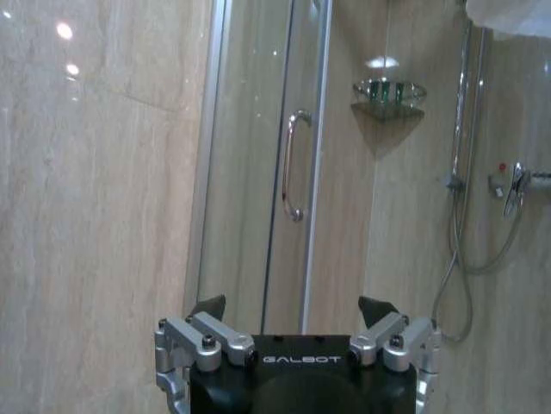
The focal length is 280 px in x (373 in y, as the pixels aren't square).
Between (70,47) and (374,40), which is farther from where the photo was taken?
(374,40)

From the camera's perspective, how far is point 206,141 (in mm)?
849

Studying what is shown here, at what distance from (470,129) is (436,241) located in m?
0.329

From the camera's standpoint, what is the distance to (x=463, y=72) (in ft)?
3.400

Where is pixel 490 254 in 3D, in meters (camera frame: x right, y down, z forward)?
(0.705, 0.111, 0.941)

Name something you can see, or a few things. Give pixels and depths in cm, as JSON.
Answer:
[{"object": "corner shelf", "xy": [388, 93], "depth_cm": 121.9}, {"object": "shower hose", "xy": [460, 224], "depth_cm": 101.6}, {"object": "shower door handle", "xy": [287, 165], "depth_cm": 51.6}]

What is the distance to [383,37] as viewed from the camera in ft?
4.399

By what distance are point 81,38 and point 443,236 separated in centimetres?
123.7

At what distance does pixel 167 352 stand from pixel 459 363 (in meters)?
1.126

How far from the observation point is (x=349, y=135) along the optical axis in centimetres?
124.2

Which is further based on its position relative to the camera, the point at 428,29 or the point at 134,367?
the point at 428,29

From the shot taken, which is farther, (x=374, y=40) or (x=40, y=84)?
(x=374, y=40)

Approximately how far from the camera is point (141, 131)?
76.6 centimetres

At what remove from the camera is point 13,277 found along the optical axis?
633mm

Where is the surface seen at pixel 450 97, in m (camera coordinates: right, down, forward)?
(0.666, -0.328, 1.096)

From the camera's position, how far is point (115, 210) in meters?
0.740

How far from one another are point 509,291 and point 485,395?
263mm

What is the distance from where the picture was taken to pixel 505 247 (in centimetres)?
90.7
